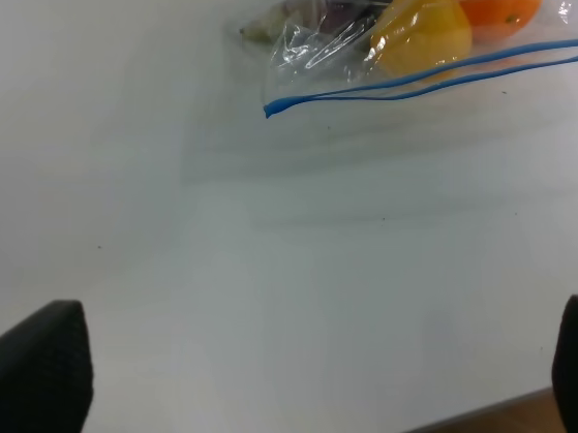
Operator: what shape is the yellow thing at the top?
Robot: roundish
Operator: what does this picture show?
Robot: a clear plastic bag with a blue zip edge and some colourful, produce-like items in it, lying on a mostly bare white surface between two dark gripper fingers.
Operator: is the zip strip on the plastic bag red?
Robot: no, it's blue
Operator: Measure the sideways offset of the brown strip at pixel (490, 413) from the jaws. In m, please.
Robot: Close to 0.093 m to the right.
